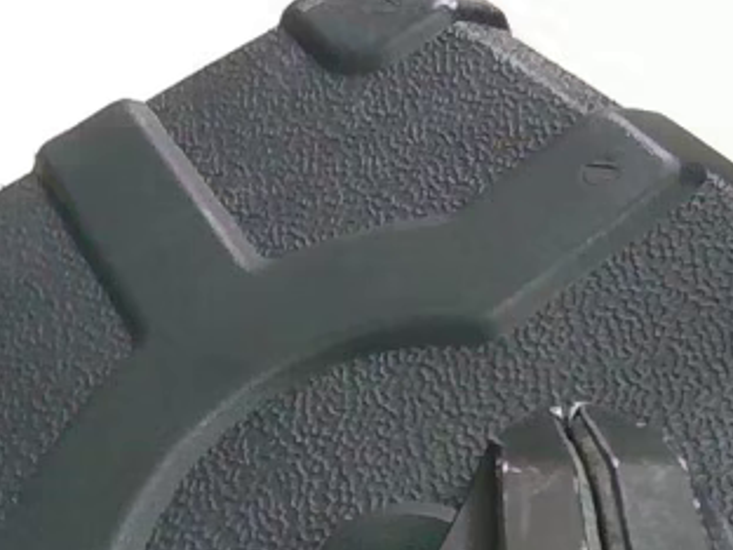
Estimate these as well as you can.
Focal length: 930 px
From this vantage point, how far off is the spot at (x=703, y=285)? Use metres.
Its depth is about 0.116m.
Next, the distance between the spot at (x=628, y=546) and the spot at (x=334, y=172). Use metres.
About 0.093m apart.
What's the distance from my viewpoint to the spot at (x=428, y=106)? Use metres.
The camera is 0.152m from the spot at (x=428, y=106).
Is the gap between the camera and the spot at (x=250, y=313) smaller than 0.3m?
Yes.
